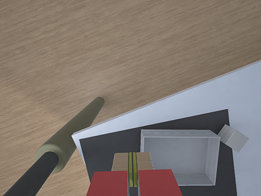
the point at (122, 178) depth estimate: 0.105 m
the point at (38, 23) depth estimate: 1.266 m
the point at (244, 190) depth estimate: 0.521 m
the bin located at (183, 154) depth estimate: 0.488 m
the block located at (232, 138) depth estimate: 0.438 m
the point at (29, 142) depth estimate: 1.403 m
